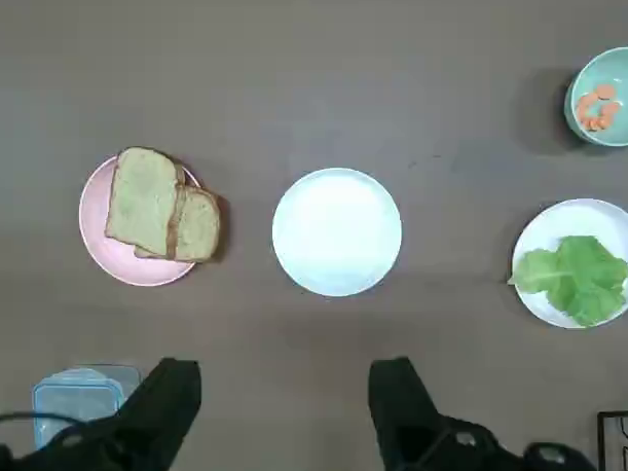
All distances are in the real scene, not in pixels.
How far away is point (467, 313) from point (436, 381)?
115 millimetres

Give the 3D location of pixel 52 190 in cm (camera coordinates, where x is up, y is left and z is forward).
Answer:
(7.0, 40.6, 61.3)

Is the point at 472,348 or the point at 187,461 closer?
the point at 472,348

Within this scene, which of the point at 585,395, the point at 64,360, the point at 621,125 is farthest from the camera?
the point at 64,360

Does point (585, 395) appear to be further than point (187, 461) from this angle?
No

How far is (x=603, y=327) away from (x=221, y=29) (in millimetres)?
705

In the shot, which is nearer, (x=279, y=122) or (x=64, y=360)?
(x=279, y=122)

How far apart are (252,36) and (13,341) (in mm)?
617

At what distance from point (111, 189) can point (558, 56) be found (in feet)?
2.147

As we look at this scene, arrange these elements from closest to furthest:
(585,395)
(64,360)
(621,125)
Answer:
(621,125), (585,395), (64,360)

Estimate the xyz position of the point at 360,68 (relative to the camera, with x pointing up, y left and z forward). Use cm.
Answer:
(23.7, -6.6, 56.5)

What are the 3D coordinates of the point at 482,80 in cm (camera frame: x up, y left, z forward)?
(21.6, -23.5, 55.5)

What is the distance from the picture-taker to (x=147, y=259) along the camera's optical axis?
604 millimetres

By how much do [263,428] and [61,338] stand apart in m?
0.359

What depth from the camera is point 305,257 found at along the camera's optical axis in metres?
0.584

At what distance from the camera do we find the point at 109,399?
565 mm

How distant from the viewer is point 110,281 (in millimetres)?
622

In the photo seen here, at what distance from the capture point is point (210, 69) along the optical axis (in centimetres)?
57.9

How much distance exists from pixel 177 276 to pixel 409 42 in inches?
18.53

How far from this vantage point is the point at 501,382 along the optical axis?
1.950ft

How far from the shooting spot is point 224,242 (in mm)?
603

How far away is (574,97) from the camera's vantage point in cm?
50.9

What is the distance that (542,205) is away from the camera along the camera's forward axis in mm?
565
